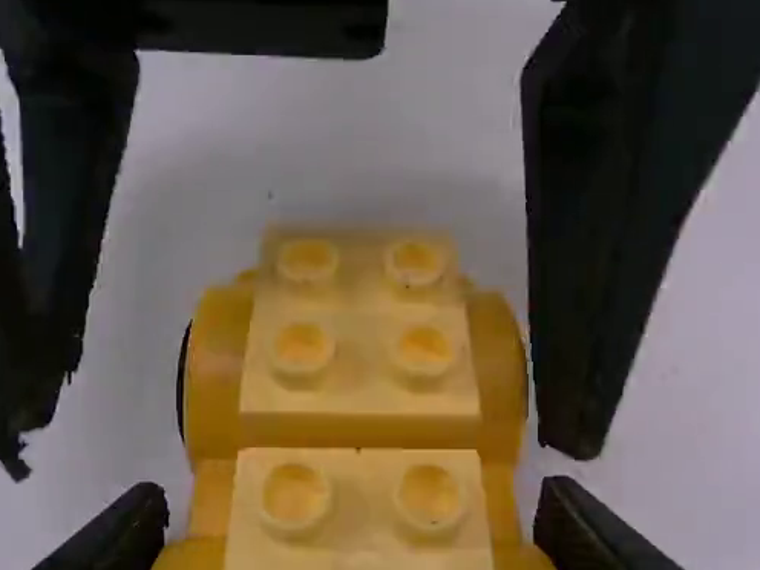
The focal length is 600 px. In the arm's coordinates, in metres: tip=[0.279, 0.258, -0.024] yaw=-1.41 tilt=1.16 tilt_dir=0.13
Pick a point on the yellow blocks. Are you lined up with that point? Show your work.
Yellow blocks: pixel (362, 543)
Going straight down, the gripper lands at: (360, 515)
Gap right in the image ≈ -0.002 m
Gap up in the image ≈ -0.012 m
Image right, in the arm's axes = (cos(yaw), sin(yaw)) = (cos(-1.41), sin(-1.41)) = (0.160, -0.987)
Image up, in the arm's axes = (-sin(yaw), cos(yaw)) = (0.987, 0.160)
Move = gap right × image right + gap up × image up = -0.002 × (0.160, -0.987) + (-0.012) × (0.987, 0.160) = (-0.012, 0.000) m
Goal = tip + move = (0.279, 0.258) + (-0.012, 0.000) = (0.267, 0.258) m
Distance to move = √((-0.012)² + 0.000²) = 0.012 m
Lined up (within 0.02 m)? 0.012 < 0.02, so yes
